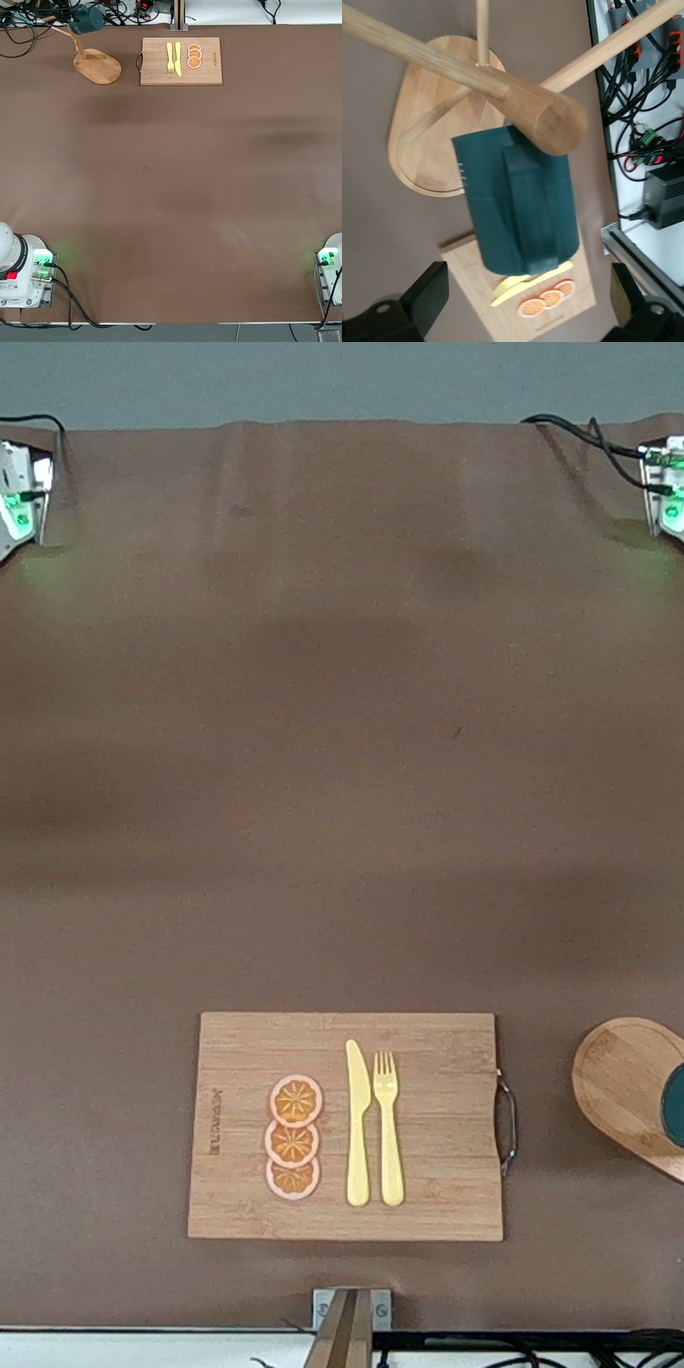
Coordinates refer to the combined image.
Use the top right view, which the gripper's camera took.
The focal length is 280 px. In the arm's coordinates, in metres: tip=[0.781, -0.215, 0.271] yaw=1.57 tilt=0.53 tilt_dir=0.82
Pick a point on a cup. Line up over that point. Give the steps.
Cup: at (516, 207)
Going straight down, the gripper lands at: (463, 144)
Gap right in the image ~ -0.006 m (measured parallel to the ground, though from here the point appears right of the landing spot)
Gap up in the image ~ 0.056 m (measured parallel to the ground, though from here the point appears below the landing spot)
Image right, in the arm's axes = (cos(yaw), sin(yaw)) = (cos(1.57), sin(1.57)) = (0.001, 1.000)
Image up, in the arm's axes = (-sin(yaw), cos(yaw)) = (-1.000, 0.001)
Move = gap right * image right + gap up * image up = -0.006 * (0.001, 1.000) + 0.056 * (-1.000, 0.001) = (-0.056, -0.006) m
Goal = tip + move = (0.781, -0.215) + (-0.056, -0.006) = (0.725, -0.221) m
Distance to move = sqrt((-0.056)**2 + (-0.006)**2) = 0.056 m
Lined up already (within 0.02 m)? 0.056 >= 0.02, so no
